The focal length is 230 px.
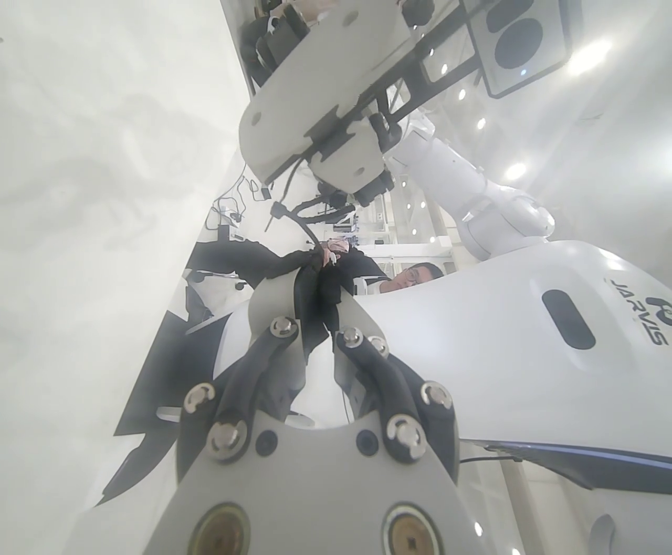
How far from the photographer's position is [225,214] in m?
1.640

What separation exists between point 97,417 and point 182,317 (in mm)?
577

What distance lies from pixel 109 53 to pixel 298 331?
1.168 ft

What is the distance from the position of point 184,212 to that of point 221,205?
4.838 ft

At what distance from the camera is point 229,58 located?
470 mm

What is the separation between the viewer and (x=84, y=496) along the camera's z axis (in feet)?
0.711

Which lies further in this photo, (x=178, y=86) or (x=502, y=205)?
(x=502, y=205)

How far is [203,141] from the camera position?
1.266ft

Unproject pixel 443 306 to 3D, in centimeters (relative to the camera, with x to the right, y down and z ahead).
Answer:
(16.9, 4.3, 32.8)

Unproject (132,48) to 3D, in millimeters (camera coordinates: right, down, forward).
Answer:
(-215, -254, 263)

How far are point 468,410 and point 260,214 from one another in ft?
7.485

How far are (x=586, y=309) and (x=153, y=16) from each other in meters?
0.618

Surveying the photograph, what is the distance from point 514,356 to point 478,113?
5.895 m

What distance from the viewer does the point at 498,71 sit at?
12.0 cm

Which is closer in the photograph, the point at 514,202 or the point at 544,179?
the point at 514,202

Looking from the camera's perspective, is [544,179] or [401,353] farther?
[544,179]

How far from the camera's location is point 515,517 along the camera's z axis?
3152 mm

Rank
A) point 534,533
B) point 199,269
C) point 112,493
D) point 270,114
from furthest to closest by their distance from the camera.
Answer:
point 534,533, point 199,269, point 112,493, point 270,114

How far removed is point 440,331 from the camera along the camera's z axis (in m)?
0.310

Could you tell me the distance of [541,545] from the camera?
284.2 centimetres

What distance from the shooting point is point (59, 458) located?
0.196 m

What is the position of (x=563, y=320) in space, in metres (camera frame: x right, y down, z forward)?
(0.270, 0.050, 0.263)

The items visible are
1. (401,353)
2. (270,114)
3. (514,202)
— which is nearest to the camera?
(270,114)
